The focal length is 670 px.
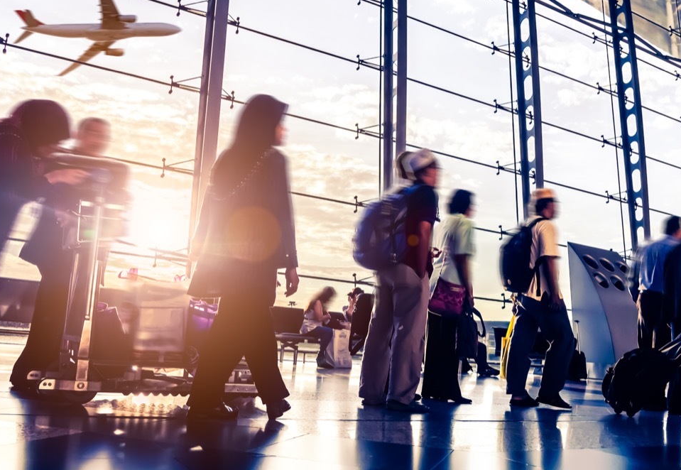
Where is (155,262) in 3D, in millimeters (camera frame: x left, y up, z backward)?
(2036, -300, -7389)

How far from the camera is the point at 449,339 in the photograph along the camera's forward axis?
420 cm

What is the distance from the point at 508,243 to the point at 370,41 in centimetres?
583

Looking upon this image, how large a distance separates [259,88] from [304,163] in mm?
1143

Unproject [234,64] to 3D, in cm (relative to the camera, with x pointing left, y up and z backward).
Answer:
(126, 204, -800)

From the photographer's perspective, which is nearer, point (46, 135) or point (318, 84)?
point (46, 135)

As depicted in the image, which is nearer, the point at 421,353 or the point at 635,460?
the point at 635,460

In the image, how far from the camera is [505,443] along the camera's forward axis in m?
2.54

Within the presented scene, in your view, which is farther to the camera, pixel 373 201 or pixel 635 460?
pixel 373 201

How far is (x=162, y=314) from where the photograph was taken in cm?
303

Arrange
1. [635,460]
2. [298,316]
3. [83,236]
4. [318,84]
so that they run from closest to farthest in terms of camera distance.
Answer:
1. [635,460]
2. [83,236]
3. [298,316]
4. [318,84]

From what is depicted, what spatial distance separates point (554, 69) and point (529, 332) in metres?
8.19

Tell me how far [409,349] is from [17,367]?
6.19 feet

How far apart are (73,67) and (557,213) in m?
5.50

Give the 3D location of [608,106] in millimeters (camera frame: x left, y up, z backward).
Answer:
(-4827, 2305, -11977)

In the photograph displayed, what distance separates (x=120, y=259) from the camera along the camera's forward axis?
6605mm

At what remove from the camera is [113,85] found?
753 centimetres

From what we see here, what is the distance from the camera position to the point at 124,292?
9.93 ft

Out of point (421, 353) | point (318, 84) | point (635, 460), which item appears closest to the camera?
point (635, 460)

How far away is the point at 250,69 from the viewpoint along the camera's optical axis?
27.1 ft

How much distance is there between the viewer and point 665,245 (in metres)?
4.69

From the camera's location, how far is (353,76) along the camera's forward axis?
9.28m

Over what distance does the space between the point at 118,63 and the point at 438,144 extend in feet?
15.3
